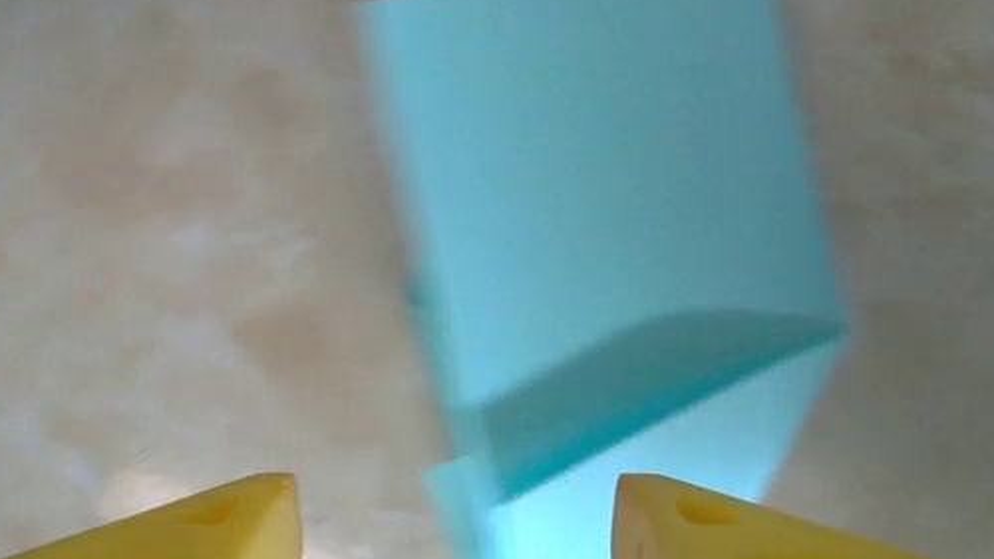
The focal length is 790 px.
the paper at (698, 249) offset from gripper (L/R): Right by 6 centimeters.
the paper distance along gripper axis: 9 centimeters.
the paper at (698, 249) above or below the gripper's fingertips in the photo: Above.
